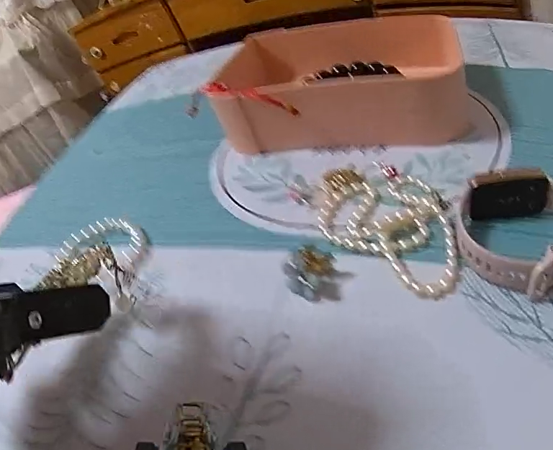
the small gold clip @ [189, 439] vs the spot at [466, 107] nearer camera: small gold clip @ [189, 439]
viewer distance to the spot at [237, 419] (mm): 160
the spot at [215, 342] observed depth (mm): 192
